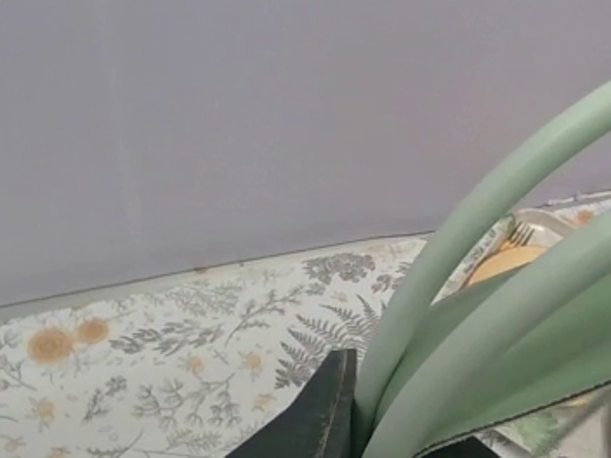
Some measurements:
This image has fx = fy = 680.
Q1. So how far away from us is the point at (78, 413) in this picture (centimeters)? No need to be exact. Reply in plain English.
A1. Maybe 64 centimetres.

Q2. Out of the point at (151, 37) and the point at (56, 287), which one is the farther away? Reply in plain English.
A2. Farther: the point at (56, 287)

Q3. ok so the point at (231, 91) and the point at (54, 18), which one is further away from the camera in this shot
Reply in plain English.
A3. The point at (231, 91) is further away.

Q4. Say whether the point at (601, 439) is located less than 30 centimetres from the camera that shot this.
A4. no

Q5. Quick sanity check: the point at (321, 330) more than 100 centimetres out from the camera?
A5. no

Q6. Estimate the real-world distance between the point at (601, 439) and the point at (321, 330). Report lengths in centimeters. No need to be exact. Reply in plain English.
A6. Around 31 centimetres.

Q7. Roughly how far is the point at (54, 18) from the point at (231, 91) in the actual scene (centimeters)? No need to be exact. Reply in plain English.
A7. Straight line: 15 centimetres.

